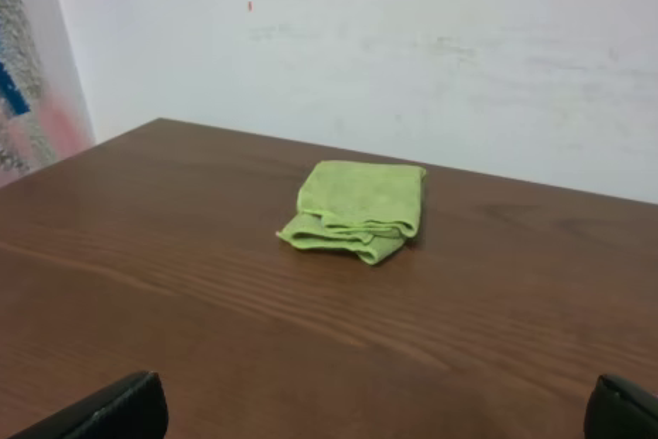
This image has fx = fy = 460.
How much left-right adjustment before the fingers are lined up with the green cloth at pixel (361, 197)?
Left by 1.2 cm.
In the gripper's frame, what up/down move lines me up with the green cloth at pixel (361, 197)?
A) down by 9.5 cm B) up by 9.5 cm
A)
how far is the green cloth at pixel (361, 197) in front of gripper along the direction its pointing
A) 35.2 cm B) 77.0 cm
A)
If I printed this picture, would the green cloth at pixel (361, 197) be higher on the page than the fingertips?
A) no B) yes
B)
